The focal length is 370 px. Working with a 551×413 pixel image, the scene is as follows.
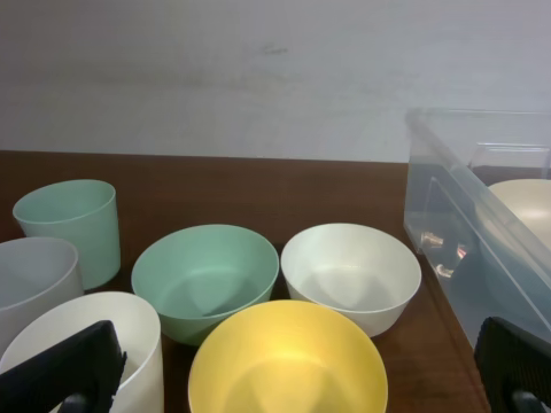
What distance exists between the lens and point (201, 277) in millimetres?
367

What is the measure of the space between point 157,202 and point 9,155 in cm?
31.5

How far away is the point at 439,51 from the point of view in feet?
1.724

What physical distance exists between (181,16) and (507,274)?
516 millimetres

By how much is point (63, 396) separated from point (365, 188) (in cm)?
50.0

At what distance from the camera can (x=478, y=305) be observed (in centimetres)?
27.5

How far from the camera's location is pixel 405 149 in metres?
0.606

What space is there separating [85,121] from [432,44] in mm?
547

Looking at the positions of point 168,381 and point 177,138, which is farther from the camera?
point 177,138

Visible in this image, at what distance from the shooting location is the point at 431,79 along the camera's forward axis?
547 mm

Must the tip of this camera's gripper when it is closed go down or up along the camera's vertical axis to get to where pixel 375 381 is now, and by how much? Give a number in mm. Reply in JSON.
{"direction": "down", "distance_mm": 77}

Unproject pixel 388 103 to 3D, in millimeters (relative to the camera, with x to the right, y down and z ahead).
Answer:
(177, -160, 569)

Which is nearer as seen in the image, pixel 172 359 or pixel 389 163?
pixel 172 359

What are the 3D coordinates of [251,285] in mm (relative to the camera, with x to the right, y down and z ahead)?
(-21, 74, 352)

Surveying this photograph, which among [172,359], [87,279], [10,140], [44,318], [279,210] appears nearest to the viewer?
[44,318]

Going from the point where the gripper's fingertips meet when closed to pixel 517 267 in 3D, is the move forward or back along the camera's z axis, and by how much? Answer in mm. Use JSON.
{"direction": "forward", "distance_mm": 112}

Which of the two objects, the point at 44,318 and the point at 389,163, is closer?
the point at 44,318

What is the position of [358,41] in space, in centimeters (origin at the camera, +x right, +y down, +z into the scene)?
(12.0, -23.7, 52.8)

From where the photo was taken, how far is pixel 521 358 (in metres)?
0.073

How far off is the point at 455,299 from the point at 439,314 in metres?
0.020

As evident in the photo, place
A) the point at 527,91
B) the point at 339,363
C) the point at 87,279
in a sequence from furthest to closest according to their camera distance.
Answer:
the point at 527,91
the point at 87,279
the point at 339,363

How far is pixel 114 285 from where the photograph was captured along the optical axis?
1.219ft

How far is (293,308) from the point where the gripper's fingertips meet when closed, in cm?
18.3

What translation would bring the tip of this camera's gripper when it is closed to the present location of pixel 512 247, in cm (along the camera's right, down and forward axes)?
(13.1, -1.0, 11.0)

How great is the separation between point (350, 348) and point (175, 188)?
1.188ft

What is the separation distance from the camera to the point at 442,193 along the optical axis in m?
0.322

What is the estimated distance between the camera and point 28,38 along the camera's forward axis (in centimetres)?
56.0
